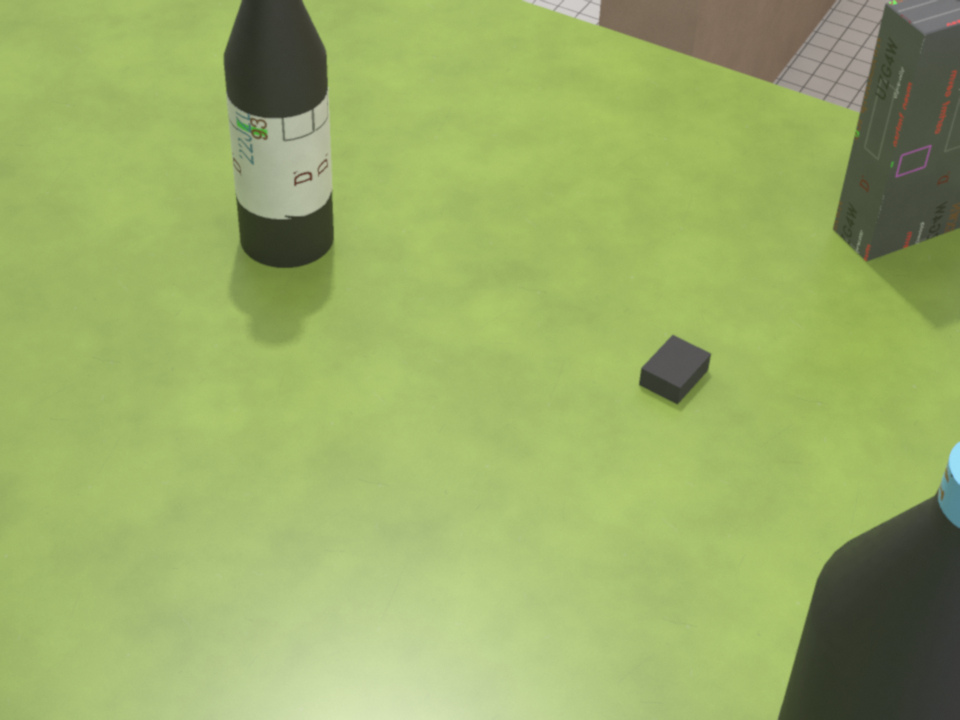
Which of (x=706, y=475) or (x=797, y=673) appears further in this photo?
(x=706, y=475)

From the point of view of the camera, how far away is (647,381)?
969 mm

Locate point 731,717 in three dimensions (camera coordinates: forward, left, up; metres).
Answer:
(0.813, -0.123, -0.175)

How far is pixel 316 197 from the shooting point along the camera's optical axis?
1012mm

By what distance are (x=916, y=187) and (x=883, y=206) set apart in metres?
0.025

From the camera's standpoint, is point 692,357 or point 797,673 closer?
point 797,673

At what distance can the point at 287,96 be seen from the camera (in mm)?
950

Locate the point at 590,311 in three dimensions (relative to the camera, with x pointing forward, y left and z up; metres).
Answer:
(1.020, -0.068, 0.030)

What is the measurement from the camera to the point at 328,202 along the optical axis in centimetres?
102.8

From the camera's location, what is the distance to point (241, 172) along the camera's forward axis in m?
0.999

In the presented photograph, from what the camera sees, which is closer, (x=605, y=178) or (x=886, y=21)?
(x=886, y=21)

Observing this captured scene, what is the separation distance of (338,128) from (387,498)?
33.8 cm

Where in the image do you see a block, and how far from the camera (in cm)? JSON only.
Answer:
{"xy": [674, 369], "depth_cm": 96.6}

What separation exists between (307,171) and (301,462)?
18.4cm

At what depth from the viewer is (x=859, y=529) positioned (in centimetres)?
90.2

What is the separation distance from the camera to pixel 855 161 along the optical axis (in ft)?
3.401

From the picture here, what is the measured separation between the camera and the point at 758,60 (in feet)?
7.048

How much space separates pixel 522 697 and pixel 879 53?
44.1 centimetres
